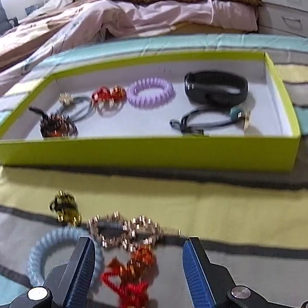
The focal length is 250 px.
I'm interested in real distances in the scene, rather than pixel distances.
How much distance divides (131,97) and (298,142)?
0.575 feet

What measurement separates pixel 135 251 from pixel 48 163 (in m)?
0.124

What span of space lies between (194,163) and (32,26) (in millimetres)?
1779

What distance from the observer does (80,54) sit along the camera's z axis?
0.447 m

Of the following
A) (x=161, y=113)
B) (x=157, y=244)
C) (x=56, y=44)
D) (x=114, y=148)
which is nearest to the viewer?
(x=157, y=244)

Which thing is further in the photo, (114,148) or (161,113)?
(161,113)

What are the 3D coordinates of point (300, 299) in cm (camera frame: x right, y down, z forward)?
(8.3, 7.6, 10.5)

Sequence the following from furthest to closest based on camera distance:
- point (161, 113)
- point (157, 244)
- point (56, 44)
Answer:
1. point (56, 44)
2. point (161, 113)
3. point (157, 244)

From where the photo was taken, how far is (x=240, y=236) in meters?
0.143

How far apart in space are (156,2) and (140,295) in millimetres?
1115

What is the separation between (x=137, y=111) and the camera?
0.255 metres

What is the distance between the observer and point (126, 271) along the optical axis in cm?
13.1

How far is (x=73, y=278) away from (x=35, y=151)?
6.16 inches

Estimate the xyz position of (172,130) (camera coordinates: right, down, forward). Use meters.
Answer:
(0.017, -0.021, 0.224)

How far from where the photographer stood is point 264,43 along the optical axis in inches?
13.52

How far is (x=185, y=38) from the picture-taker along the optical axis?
1.315 ft

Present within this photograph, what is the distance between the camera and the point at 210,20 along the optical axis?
97.2 cm

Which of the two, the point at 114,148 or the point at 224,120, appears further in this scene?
the point at 224,120

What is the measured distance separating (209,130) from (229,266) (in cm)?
11.9

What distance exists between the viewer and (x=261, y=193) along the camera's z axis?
0.163 meters

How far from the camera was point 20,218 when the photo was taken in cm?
18.3

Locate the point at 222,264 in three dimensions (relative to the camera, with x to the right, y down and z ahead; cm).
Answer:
(4.1, 6.2, 13.2)

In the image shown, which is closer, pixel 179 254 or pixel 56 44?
pixel 179 254
